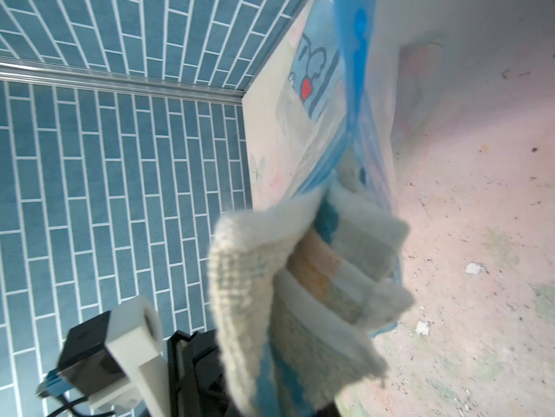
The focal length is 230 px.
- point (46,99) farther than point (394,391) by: 0.24 m
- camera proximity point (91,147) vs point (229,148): Point (91,147)
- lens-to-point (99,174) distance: 0.59 m
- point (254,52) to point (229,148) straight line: 0.26 m
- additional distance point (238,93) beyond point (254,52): 0.17 m
